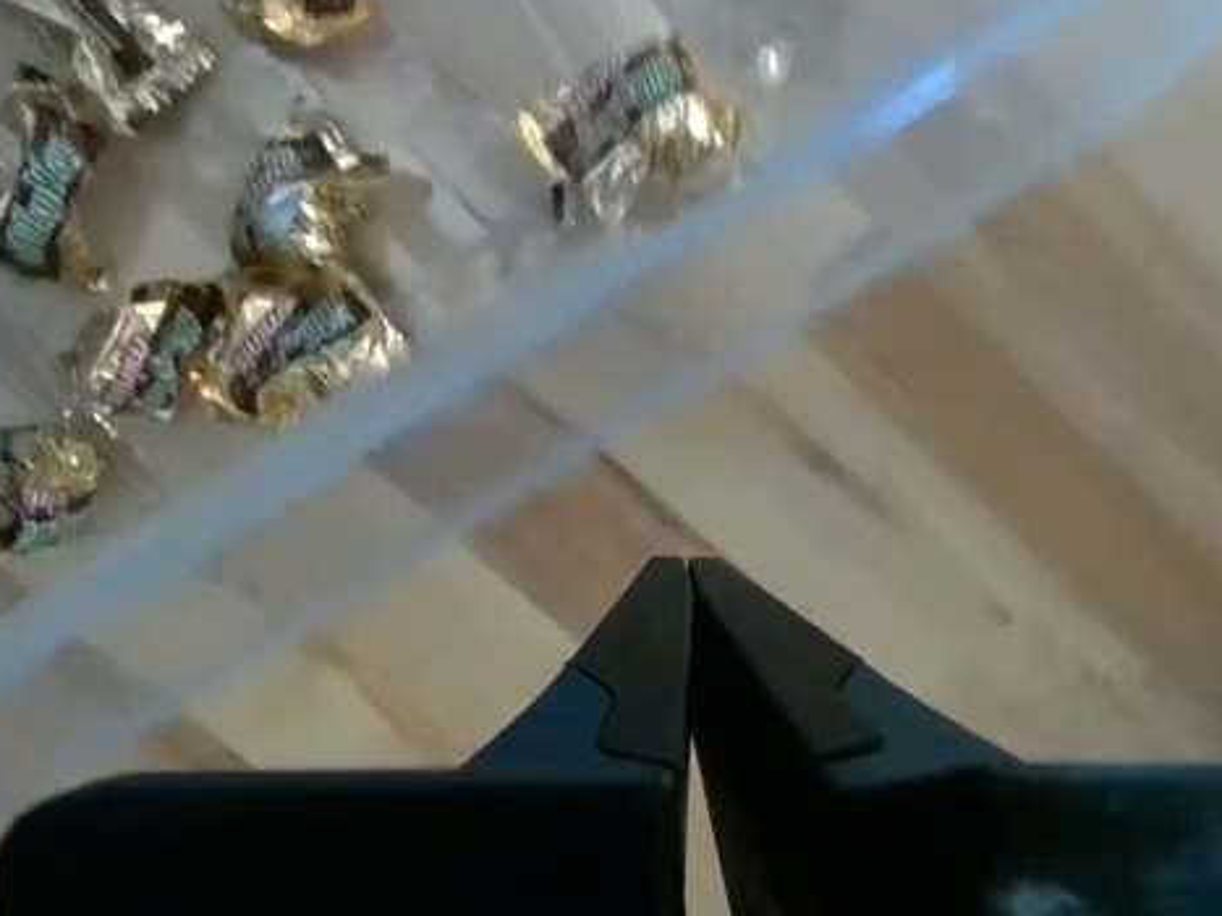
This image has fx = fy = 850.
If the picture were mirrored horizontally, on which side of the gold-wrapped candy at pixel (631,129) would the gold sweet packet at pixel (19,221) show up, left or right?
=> right
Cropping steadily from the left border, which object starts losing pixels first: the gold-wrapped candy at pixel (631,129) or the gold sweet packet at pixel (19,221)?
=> the gold sweet packet
